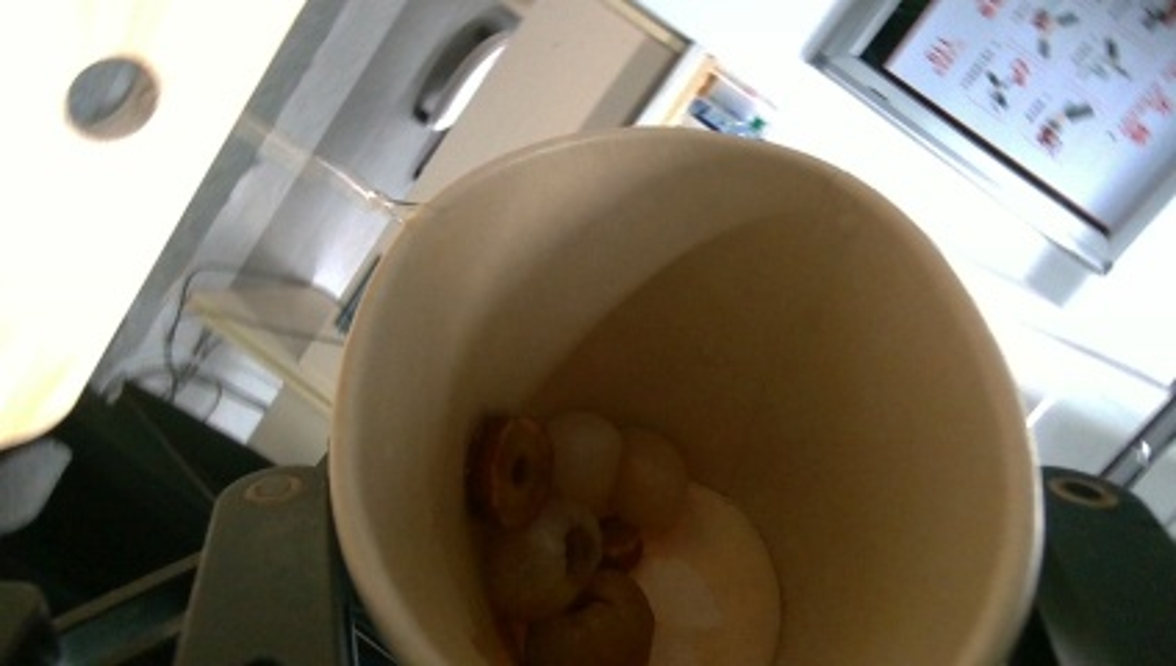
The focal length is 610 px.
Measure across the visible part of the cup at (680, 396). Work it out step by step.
Actual span ~ 7.8 cm
Edges: (336, 396), (1016, 396)
Apparent span = 1016 - 336 = 680 px
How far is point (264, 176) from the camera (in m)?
1.44
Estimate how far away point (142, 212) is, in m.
0.37
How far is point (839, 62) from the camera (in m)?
1.29
